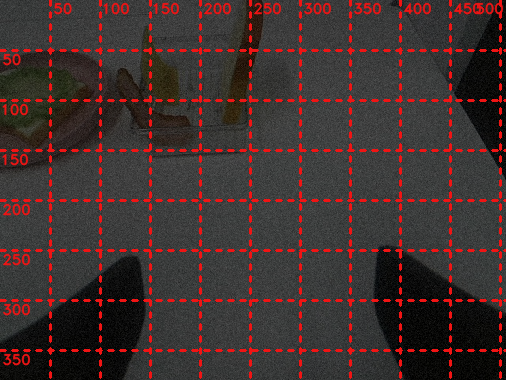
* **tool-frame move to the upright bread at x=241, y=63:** Left: 3 mm / up: 7 mm / forward: 367 mm.
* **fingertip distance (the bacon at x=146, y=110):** 409 mm.
